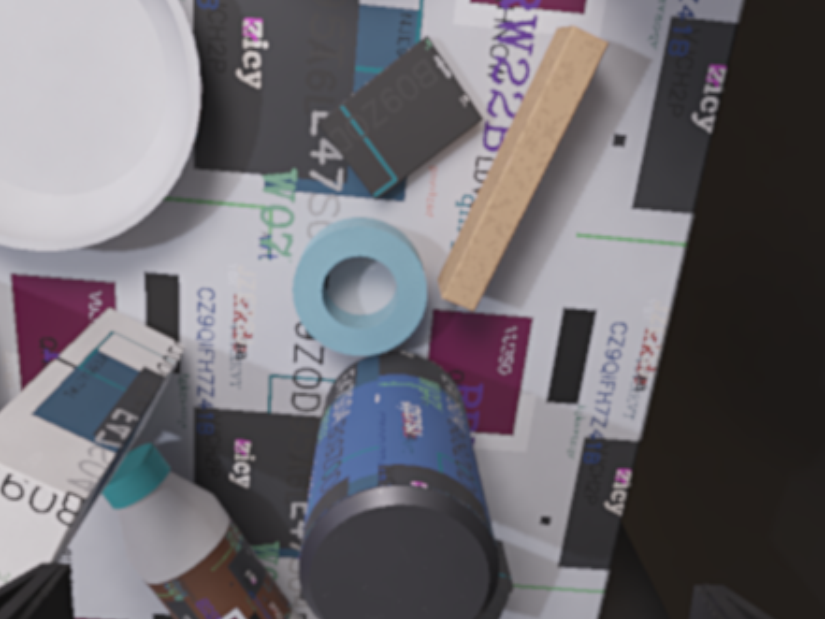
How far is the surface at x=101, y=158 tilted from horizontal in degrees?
0 degrees.
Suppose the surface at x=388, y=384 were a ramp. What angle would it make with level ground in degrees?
90 degrees.
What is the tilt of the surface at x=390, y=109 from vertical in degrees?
90 degrees.
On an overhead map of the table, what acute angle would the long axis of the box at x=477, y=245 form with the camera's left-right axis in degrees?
66 degrees.
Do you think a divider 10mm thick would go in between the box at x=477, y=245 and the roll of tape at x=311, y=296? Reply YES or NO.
NO.
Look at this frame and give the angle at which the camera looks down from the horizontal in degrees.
71 degrees.
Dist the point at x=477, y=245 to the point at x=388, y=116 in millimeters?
63mm.
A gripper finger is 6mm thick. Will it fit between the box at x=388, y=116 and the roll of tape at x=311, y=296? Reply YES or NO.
YES.
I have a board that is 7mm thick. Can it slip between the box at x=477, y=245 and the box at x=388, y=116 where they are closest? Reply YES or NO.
YES.
